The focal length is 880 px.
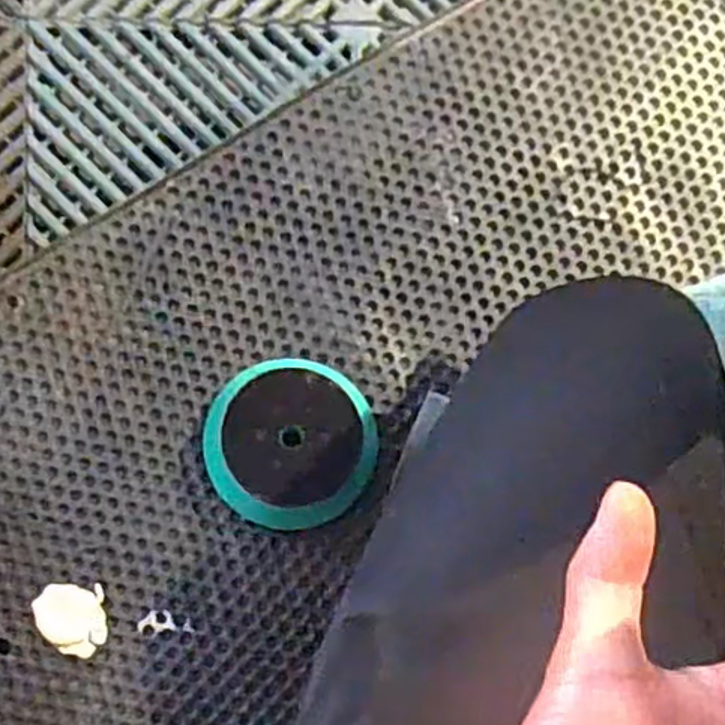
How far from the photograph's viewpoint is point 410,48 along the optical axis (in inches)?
22.69

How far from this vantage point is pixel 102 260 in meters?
0.52

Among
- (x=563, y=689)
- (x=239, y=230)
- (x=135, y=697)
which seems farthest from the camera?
(x=239, y=230)

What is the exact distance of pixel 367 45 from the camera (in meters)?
0.58

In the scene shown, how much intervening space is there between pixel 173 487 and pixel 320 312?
5.28 inches

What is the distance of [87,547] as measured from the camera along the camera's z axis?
1.575ft

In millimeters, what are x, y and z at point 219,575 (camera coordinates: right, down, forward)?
(-81, 121, 485)

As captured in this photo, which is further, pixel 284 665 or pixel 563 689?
pixel 284 665

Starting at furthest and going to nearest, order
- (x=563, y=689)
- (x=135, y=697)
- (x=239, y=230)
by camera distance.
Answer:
1. (x=239, y=230)
2. (x=135, y=697)
3. (x=563, y=689)

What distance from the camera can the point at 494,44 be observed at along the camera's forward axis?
582mm

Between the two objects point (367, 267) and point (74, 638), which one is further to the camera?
point (367, 267)

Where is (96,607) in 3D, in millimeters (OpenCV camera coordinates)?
(-150, 138, 474)

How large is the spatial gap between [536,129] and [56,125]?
0.946 ft

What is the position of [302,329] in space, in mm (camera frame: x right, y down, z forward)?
(-36, -17, 529)

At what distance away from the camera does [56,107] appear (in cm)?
54.8

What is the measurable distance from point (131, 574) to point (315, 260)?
21.3 cm

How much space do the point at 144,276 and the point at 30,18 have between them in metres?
0.17

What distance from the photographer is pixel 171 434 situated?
19.78 inches

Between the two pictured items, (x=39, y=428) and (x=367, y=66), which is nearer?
(x=39, y=428)

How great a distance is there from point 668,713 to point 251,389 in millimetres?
296

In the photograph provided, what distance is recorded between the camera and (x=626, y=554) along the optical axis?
263mm

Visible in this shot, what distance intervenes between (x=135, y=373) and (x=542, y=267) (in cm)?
25.1

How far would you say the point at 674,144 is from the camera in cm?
58.5
